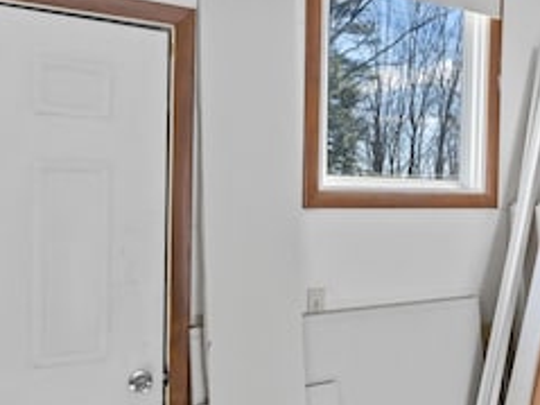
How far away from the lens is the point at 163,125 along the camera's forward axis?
83.1 inches

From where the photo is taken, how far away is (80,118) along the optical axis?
2046 millimetres

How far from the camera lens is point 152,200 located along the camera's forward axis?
2.11 metres

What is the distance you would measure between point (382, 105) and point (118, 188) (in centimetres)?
99

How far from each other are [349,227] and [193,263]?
21.1 inches

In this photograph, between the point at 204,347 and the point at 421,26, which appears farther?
the point at 421,26

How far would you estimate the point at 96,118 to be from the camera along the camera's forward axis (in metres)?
2.06

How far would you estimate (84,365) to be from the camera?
2058 millimetres

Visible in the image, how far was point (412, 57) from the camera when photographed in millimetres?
2474

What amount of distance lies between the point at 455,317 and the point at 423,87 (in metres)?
0.92

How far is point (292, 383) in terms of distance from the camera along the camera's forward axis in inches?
83.1

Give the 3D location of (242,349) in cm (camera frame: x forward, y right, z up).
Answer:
(209, -7, -46)

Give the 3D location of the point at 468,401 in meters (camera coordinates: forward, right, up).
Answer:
(2.35, 0.76, -0.78)

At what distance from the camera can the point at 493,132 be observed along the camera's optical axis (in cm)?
249

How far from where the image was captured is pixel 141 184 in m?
2.09

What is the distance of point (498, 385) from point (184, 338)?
1140 millimetres

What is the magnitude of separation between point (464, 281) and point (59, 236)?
1.41 metres

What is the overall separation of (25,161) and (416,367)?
55.0 inches

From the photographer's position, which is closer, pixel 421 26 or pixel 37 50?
pixel 37 50

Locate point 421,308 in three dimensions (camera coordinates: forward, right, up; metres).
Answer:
(2.31, 0.56, -0.40)
